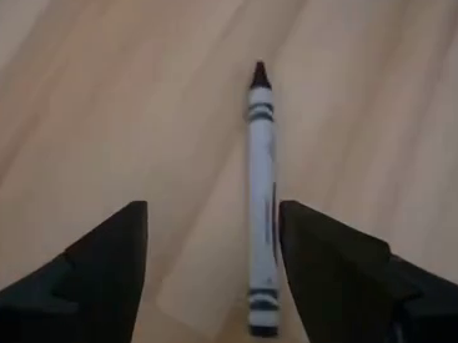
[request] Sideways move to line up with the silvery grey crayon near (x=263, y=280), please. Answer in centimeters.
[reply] right by 1.4 cm
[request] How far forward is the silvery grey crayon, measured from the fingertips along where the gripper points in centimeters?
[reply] 0.8 cm
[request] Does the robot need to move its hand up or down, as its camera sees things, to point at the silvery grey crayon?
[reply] down
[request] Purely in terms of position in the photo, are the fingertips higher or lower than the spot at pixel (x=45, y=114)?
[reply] lower
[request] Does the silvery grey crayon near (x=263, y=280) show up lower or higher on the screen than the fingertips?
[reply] lower
